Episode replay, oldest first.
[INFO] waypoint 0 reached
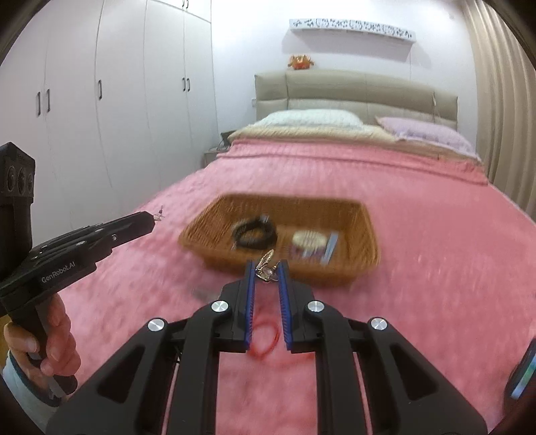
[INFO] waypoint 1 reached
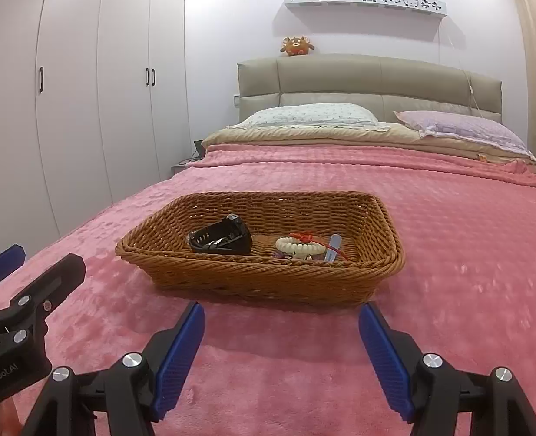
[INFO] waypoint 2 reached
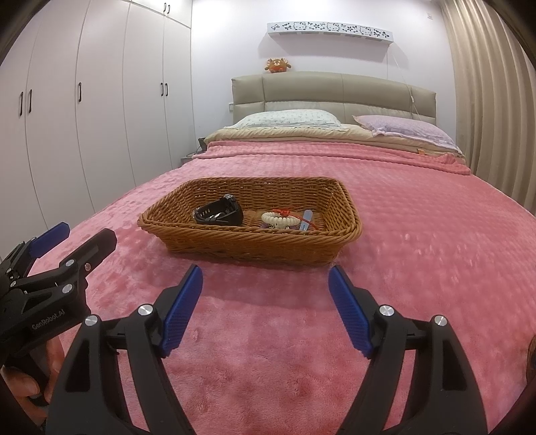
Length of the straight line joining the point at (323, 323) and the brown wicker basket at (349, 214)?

0.129 metres

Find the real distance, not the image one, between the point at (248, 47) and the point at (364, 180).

1.868 metres

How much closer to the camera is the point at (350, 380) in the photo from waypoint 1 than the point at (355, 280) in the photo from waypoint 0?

0.119 metres

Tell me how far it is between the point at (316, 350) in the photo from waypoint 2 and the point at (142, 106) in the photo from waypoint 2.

1.733 metres

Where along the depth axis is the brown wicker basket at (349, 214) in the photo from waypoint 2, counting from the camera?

0.233 metres

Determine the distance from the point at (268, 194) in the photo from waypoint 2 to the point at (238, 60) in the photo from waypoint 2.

1.940 metres

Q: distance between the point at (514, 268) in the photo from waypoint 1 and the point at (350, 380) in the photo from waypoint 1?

0.293 metres

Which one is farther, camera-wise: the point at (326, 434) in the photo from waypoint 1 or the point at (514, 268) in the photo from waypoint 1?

The point at (514, 268) in the photo from waypoint 1

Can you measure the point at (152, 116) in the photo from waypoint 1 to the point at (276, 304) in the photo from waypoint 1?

1.772 metres

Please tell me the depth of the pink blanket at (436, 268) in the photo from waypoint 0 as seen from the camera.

0.264 metres

